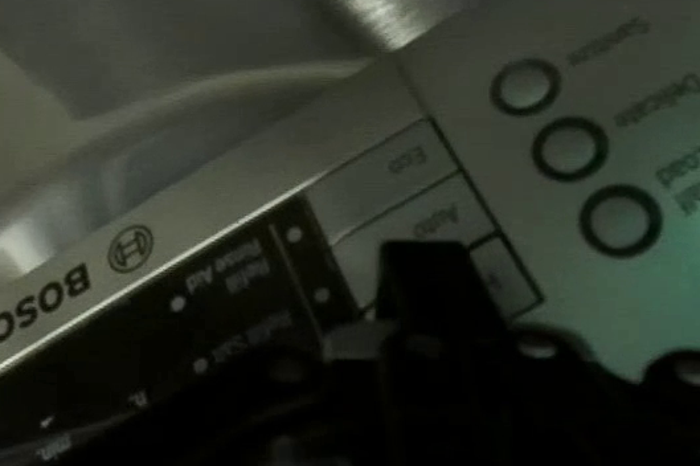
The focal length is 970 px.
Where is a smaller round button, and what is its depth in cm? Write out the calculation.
Location: (569, 151)
Edge pixels: (532, 149), (606, 149)
Apparent size = 606 - 532 = 74 px
Actual size ~ 1.3 cm
Depth = focal length * actual size / apparent size = 970 * 1.3 / 74 = 17.0 cm
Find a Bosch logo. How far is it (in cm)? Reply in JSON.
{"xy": [134, 244], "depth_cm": 21.1}
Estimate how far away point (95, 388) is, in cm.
20.1
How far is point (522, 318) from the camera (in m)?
0.17
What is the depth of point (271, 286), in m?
0.19
